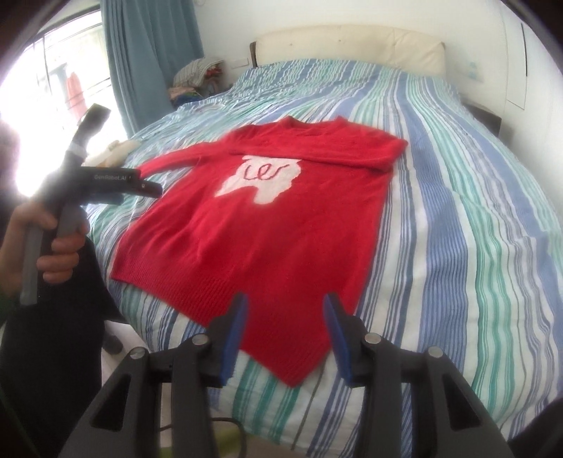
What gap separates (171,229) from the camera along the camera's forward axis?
274 millimetres

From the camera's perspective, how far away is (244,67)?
1.755 m

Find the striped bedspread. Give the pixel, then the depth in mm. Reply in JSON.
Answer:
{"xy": [457, 229], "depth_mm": 199}

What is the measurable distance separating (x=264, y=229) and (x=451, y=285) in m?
0.207

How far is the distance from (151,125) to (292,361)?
4.782 ft

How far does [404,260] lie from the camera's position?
189 mm

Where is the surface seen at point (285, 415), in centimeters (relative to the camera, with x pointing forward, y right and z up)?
(13.4, 0.2, -13.9)

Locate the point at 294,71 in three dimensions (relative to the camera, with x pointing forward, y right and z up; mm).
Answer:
(1282, 84, 1301)

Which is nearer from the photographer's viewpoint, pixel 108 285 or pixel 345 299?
pixel 345 299

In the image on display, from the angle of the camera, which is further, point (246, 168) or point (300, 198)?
point (246, 168)

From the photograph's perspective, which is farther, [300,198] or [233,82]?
[233,82]

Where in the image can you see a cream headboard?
(352, 46)

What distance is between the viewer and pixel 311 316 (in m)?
0.173

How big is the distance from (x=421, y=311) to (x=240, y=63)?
262.2cm

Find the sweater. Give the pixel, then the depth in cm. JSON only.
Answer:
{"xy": [253, 233], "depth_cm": 23.7}

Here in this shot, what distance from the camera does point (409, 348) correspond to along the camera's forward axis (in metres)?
0.139

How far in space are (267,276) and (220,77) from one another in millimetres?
2696

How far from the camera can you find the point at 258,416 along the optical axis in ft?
0.454

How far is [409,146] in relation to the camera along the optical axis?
1.150ft

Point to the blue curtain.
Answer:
(151, 53)

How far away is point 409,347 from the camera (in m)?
0.140
